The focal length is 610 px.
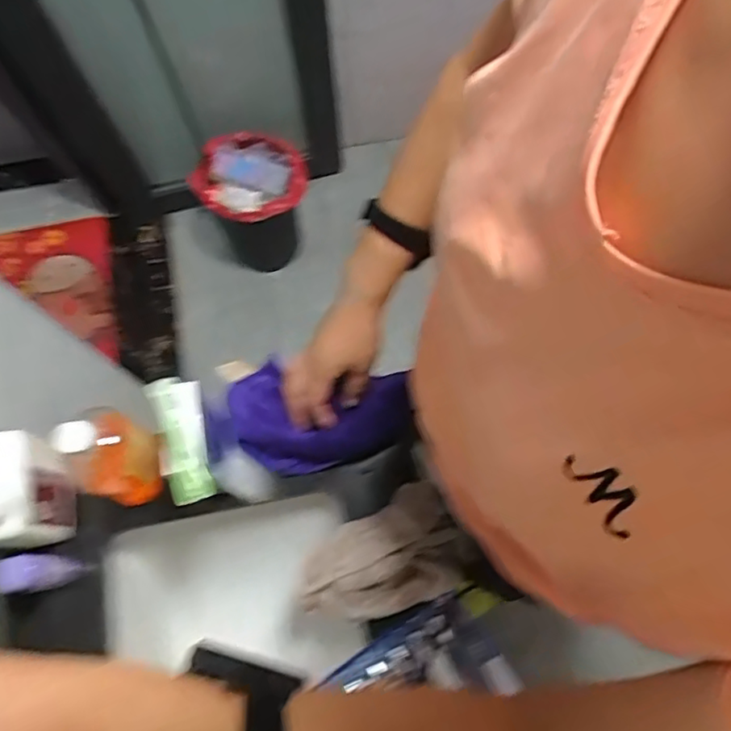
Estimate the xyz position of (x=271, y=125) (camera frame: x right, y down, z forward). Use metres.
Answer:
(-0.279, -0.712, 1.804)

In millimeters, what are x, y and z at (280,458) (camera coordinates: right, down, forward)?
(-97, 106, 693)

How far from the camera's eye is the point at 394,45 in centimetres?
156.0

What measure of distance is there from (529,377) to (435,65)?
1.597 m

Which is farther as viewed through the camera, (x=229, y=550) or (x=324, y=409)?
(x=229, y=550)

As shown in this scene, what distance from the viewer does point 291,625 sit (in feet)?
2.598

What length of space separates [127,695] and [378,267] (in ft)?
1.353

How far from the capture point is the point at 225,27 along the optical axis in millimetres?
1483

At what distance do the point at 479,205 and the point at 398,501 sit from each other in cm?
41.3

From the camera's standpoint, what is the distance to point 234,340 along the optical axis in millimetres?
1561

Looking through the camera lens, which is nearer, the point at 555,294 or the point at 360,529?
the point at 555,294

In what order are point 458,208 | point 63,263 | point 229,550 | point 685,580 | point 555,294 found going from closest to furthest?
point 685,580, point 555,294, point 458,208, point 229,550, point 63,263

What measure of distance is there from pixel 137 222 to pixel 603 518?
5.610 feet

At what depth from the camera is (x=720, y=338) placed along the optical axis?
0.187 m

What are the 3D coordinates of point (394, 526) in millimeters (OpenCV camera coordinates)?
(31, 168, 633)

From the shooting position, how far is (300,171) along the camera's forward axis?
1.470 m

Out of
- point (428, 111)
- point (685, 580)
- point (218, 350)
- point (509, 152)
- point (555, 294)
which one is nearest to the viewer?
point (685, 580)

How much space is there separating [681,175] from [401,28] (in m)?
1.531

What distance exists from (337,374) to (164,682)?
0.378 metres

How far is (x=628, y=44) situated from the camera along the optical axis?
8.56 inches

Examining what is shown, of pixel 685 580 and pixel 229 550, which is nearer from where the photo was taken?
pixel 685 580

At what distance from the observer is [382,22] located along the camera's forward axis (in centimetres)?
147.8

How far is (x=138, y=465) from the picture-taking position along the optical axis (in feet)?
2.072
